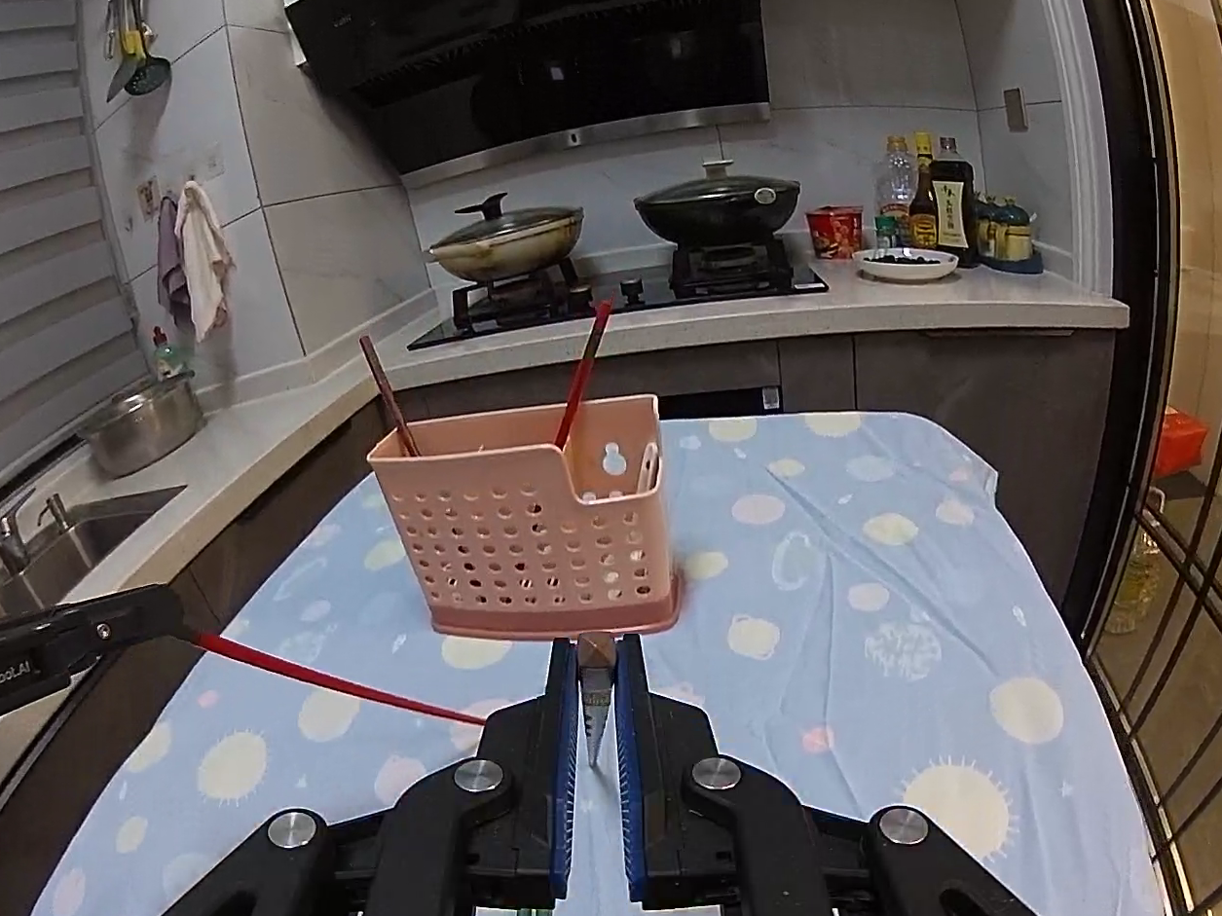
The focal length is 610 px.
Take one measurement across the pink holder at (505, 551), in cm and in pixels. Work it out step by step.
Real span ≈ 16.1 cm
Opposite edges: (510, 410), (536, 638)
Span in pixels = √((536 − 510)² + (638 − 410)²) = 229 px
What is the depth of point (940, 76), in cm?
98.5
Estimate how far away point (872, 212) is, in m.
1.204
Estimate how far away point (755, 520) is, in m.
0.495
